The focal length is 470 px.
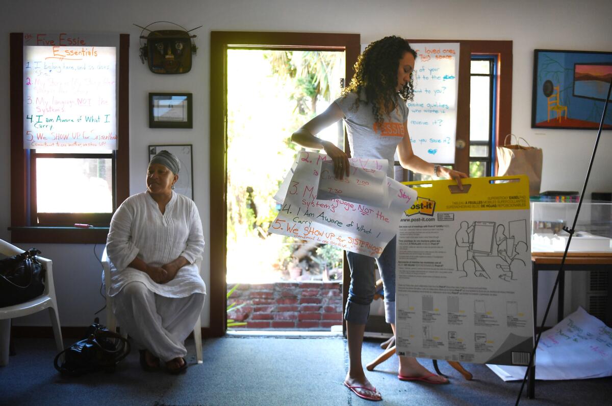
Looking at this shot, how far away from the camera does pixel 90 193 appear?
10.8 feet

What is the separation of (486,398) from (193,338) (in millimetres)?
1902

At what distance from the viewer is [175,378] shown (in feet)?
8.32

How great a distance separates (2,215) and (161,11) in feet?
5.84

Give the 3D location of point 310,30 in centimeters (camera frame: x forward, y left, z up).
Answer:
(317, -3, 117)

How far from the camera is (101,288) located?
127 inches

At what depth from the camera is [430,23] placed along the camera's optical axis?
126 inches

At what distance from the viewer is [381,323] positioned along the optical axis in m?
3.18

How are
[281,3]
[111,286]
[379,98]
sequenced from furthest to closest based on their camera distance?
[281,3]
[111,286]
[379,98]

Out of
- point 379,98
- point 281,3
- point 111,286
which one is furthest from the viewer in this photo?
point 281,3

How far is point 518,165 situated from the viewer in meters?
2.95

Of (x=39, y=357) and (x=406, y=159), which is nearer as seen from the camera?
(x=406, y=159)

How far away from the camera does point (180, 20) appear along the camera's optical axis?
10.4 ft

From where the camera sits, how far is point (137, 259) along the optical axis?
2.70m

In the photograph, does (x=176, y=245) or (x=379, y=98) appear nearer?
(x=379, y=98)

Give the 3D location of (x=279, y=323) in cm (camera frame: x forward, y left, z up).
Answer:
(434, 25, -112)

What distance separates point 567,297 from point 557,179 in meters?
0.83

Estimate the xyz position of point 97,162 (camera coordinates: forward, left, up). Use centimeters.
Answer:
(328, 147, 28)

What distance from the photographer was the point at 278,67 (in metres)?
5.68

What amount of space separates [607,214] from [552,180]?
526 millimetres

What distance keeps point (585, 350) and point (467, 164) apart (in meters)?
1.33

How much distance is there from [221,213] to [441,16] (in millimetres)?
2021

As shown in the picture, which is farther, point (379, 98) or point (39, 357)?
point (39, 357)
